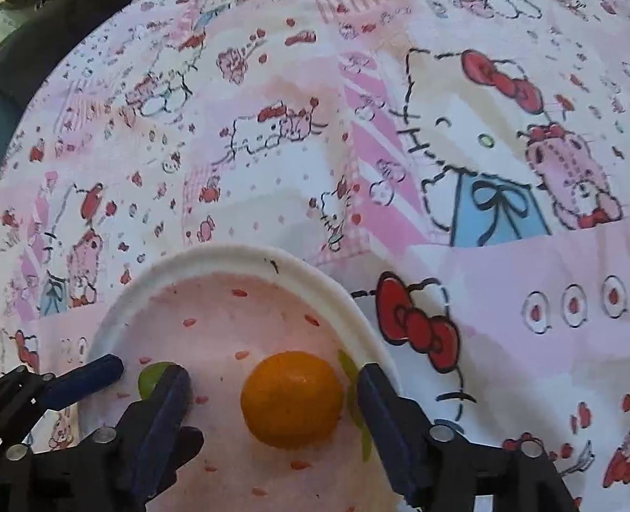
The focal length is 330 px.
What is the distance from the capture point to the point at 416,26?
0.185 metres

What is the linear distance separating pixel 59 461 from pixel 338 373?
11.6 cm

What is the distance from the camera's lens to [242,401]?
12.8cm

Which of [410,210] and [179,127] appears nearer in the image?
[410,210]

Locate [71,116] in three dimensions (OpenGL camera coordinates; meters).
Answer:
(-0.281, 0.178, -0.284)

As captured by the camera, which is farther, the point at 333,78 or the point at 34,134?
the point at 34,134

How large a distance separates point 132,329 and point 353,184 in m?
0.154

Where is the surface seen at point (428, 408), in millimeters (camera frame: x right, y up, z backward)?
(50, -63, -122)

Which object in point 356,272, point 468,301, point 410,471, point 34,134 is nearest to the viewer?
point 410,471

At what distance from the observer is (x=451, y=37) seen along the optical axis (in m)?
0.172

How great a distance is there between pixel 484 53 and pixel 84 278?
1.050ft

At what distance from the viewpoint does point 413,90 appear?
0.171m

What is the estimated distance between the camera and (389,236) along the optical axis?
135 mm

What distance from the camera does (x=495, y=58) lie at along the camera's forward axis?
0.156m

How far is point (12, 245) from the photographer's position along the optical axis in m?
0.237

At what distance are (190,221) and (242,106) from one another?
9.7cm

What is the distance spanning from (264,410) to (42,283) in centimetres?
25.2

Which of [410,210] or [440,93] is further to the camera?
[440,93]

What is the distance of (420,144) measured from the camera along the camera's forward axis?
158 millimetres

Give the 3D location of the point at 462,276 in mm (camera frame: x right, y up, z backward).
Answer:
(61, -7, -125)

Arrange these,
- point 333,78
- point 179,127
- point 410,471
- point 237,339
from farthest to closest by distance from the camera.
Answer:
point 179,127 → point 333,78 → point 237,339 → point 410,471

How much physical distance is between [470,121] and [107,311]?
0.783ft

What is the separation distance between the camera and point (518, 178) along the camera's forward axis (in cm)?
13.2
